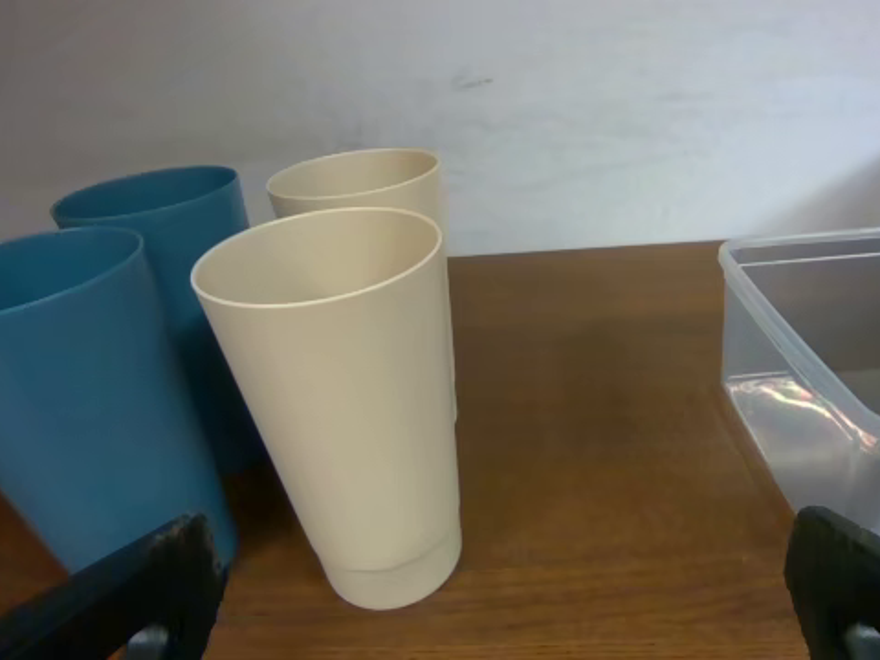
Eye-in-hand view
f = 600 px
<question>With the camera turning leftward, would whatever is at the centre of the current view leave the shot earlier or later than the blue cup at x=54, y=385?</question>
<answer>earlier</answer>
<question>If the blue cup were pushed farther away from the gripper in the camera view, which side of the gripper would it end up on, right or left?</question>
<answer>left</answer>
